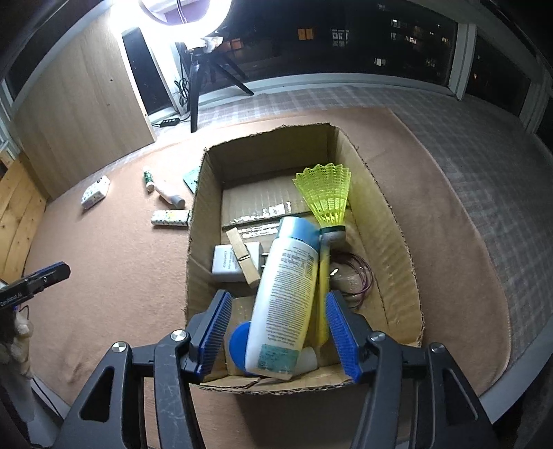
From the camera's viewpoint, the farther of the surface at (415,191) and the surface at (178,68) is the surface at (178,68).
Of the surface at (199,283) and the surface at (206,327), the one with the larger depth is the surface at (199,283).
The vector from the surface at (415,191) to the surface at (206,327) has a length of 0.286 m.
